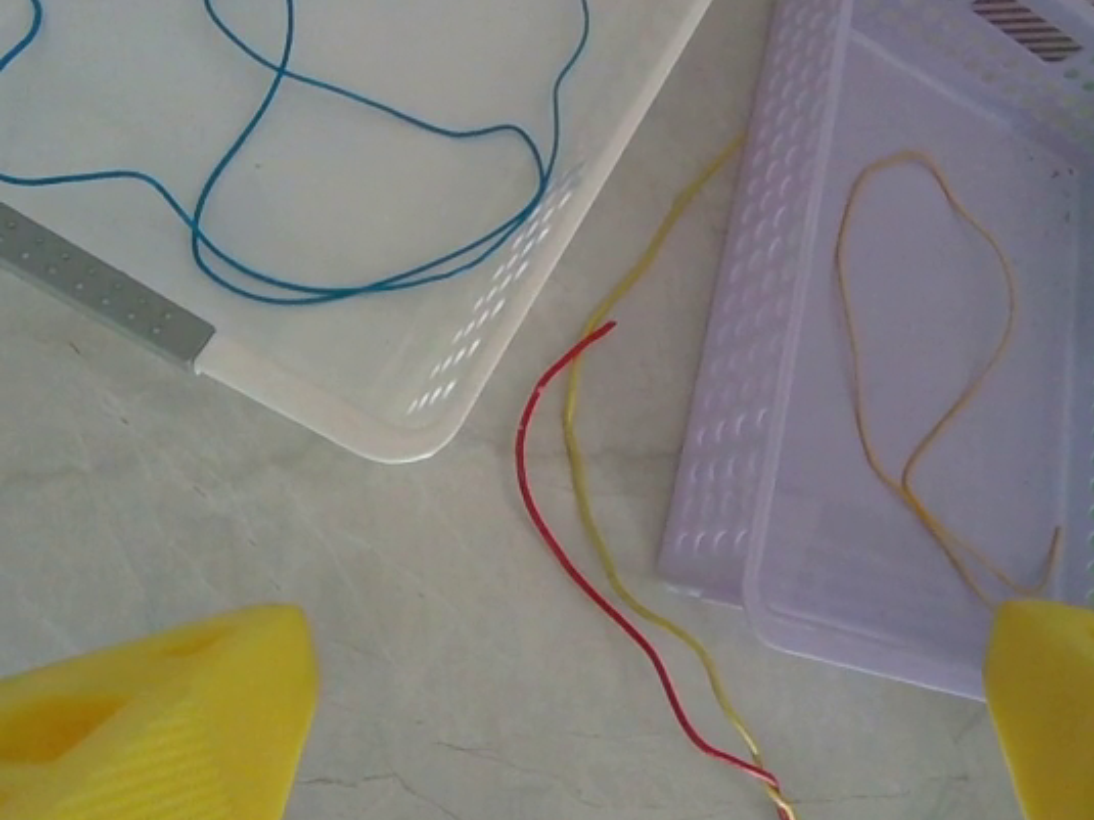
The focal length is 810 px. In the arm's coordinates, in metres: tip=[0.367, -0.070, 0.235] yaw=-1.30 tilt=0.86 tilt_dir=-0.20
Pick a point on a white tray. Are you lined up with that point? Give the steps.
White tray: at (481, 371)
Spot straight below the gripper: (355, 602)
Offset right in the picture ≈ 0.017 m
Offset up in the picture ≈ 0.064 m
Picture right, in the arm's axes = (cos(yaw), sin(yaw)) = (cos(-1.30), sin(-1.30)) = (0.267, -0.964)
Picture up, in the arm's axes = (-sin(yaw), cos(yaw)) = (0.964, 0.267)
Move = offset right × picture right + offset up × picture up = 0.017 × (0.267, -0.964) + 0.064 × (0.964, 0.267) = (0.066, 0.001) m
New position = tip + move = (0.367, -0.070) + (0.066, 0.001) = (0.433, -0.069) m
Distance to move = √(0.066² + 0.001²) = 0.066 m
Lined up (within 0.02 m)? 0.066 ≥ 0.02, so no
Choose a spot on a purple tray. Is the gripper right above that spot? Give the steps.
Purple tray: at (788, 258)
Spot straight below the gripper: (355, 602)
Offset right in the picture ≈ 0.136 m
Offset up in the picture ≈ 0.123 m
Picture right, in the arm's axes = (cos(yaw), sin(yaw)) = (cos(-1.30), sin(-1.30)) = (0.267, -0.964)
Picture up, in the arm's axes = (-sin(yaw), cos(yaw)) = (0.964, 0.267)
Move = offset right × picture right + offset up × picture up = 0.136 × (0.267, -0.964) + 0.123 × (0.964, 0.267) = (0.155, -0.098) m
New position = tip + move = (0.367, -0.070) + (0.155, -0.098) = (0.522, -0.168) m
Distance to move = √(0.155² + (-0.098)²) = 0.183 m
Lined up (within 0.02 m)? 0.183 ≥ 0.02, so no
